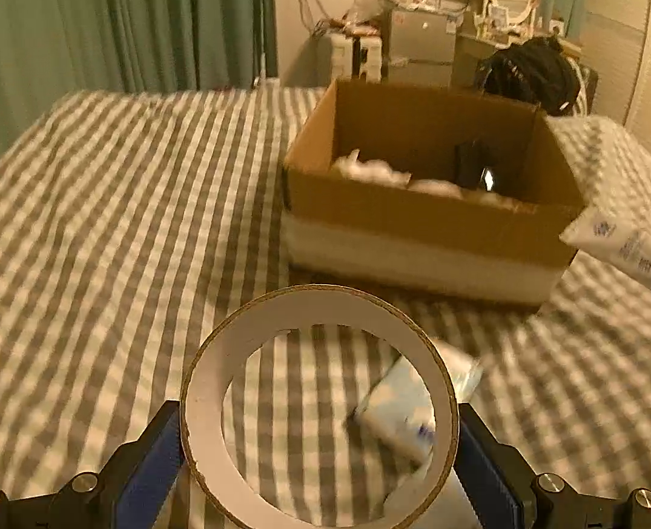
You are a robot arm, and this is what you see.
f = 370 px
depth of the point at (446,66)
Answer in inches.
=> That's 71.5 in.
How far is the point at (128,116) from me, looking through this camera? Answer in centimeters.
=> Depth: 35.9 cm.
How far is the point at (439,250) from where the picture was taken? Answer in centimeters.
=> Maybe 24.8 cm.
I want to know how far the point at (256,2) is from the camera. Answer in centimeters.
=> Its depth is about 178.7 cm.
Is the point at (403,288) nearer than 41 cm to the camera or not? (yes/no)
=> Yes.
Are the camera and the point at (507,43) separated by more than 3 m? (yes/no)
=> No.
